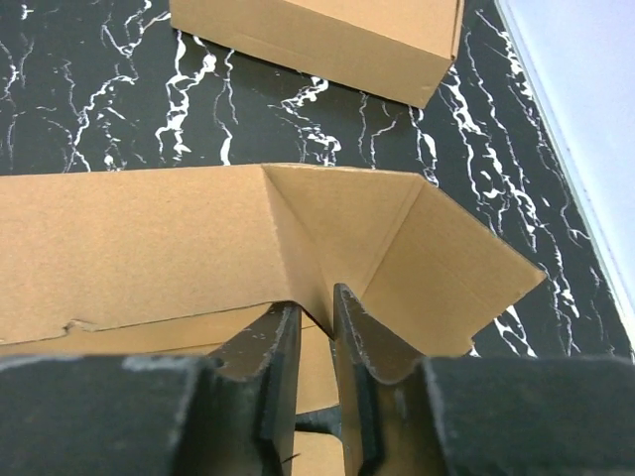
1. Is the box near 391,50 beyond where the jaws end up after a 0.1 metres advance along their pointing direction? Yes or no?
yes
2. Does the direction the gripper faces take it within 0.04 metres of the box near 391,50? Yes or no?
no
